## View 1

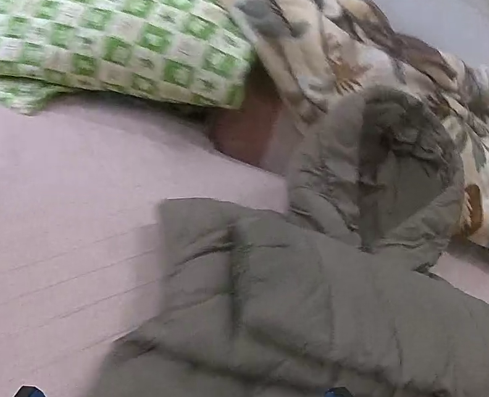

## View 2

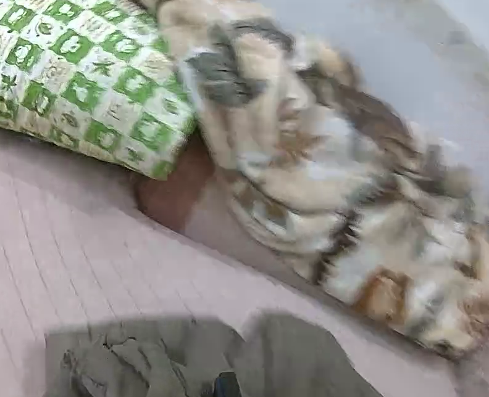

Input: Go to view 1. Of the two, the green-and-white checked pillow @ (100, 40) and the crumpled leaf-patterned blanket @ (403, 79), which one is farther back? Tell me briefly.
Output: It would be the crumpled leaf-patterned blanket.
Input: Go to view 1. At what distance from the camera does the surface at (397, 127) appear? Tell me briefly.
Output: Maybe 21.6 inches.
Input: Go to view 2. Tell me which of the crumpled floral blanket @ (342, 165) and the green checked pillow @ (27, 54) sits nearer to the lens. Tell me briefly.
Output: The green checked pillow is nearer.
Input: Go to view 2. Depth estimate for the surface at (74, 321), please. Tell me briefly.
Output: Around 14.6 inches.
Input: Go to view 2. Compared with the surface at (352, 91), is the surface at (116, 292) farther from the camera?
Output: no
